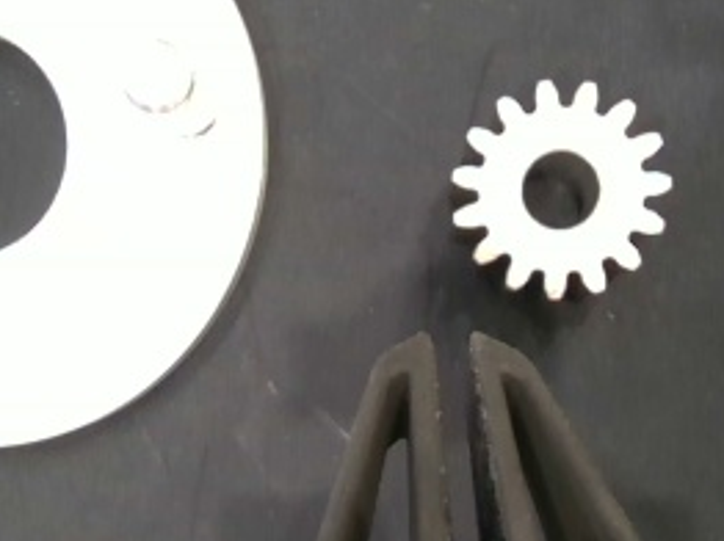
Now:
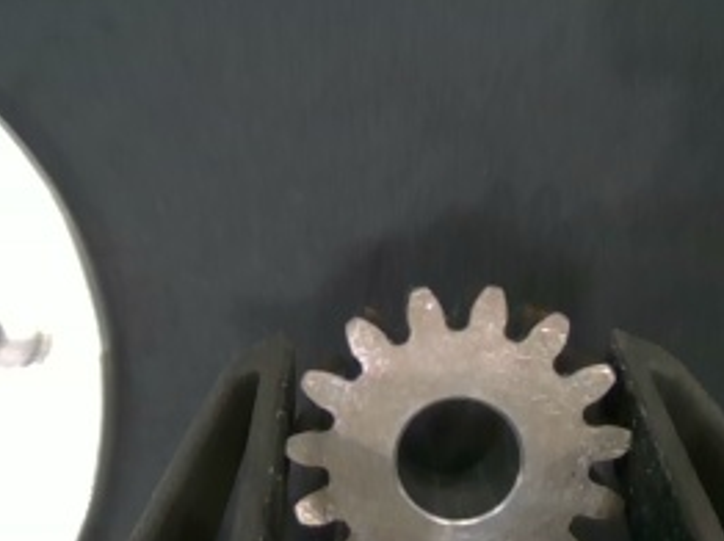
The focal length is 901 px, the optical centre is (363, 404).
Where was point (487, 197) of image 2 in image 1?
[578, 11]
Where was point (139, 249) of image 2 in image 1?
[296, 46]
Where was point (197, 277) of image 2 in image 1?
[341, 70]
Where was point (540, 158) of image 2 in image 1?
out of view
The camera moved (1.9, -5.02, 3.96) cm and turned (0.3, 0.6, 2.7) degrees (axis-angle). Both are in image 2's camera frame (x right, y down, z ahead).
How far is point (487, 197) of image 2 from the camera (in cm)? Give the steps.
Same point in image 1: (578, 11)
Lens distortion: small
Without the rotation = (578, 11) rotated by (-0.3, -0.6, -2.7) degrees = (549, 8)
Shift in y = 8 - 197 = -189 px
Pixels from centre = 8 - 404 = -396 px
Depth = (focal length * move down - pixels from centre * move ahead) / shift = (901 * (-5.02) - (-396) * 3.96) / (-189) = (-4523.02 - (-1568.16)) / (-189) = -2954.86 / (-189) = 15.6 cm
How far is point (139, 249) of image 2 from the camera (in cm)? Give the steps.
Same point in image 1: (296, 46)
Lens distortion: small
Without the rotation = (296, 46) rotated by (-0.3, -0.6, -2.7) degrees = (270, 55)
Shift in y = 55 - 249 = -194 px
Pixels from centre = 55 - 404 = -349 px
Depth = (focal length * move down - pixels from centre * move ahead) / shift = (901 * (-5.02) - (-349) * 3.96) / (-194) = (-4523.02 - (-1382.04)) / (-194) = -3140.98 / (-194) = 16.2 cm
